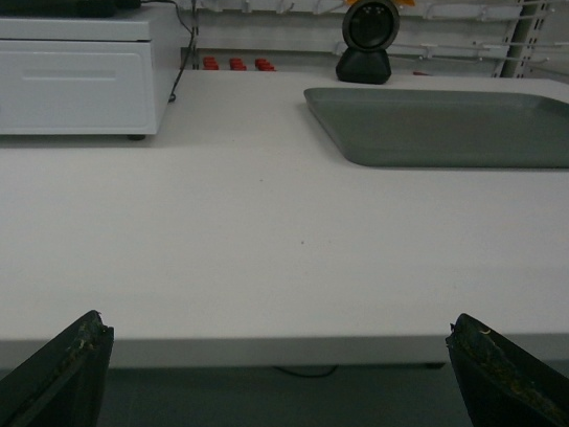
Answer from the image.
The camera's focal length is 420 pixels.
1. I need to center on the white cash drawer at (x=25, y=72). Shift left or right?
That's left.
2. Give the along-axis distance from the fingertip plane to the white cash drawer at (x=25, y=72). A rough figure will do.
I'd say 33 cm.
